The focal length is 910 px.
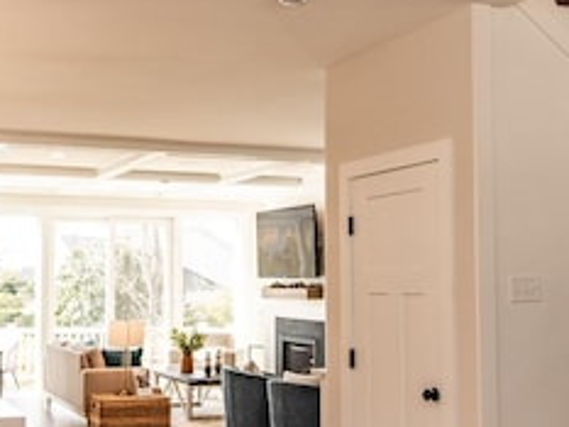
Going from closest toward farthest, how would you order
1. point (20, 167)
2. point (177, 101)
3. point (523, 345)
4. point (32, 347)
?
point (523, 345), point (177, 101), point (20, 167), point (32, 347)

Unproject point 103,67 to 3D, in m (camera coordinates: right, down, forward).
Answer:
(-1.04, -0.84, 5.15)

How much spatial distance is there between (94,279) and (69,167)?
116 inches

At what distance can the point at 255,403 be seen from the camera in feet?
24.8

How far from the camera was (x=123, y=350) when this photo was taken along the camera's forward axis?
35.0 feet

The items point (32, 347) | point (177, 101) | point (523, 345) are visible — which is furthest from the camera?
point (32, 347)

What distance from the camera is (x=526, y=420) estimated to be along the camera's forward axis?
167 inches

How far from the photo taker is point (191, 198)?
513 inches

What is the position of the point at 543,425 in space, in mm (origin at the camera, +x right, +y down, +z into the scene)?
(1124, 945, 4273)

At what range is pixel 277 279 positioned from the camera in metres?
12.4

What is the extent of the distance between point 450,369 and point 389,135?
1245mm

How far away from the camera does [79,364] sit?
9192 mm

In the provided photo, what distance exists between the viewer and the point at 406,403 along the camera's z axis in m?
4.67

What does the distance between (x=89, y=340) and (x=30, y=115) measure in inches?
251

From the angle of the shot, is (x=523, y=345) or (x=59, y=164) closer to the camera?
(x=523, y=345)

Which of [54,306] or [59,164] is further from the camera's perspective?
[54,306]

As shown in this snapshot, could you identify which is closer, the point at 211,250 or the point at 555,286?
the point at 555,286

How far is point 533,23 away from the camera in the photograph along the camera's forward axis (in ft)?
14.4

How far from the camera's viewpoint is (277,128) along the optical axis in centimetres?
727

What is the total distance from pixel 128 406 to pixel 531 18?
548 centimetres

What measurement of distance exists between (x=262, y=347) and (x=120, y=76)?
7.92m

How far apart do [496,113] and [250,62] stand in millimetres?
1514

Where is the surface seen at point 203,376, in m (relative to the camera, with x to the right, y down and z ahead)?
(-0.87, 1.75, 9.71)
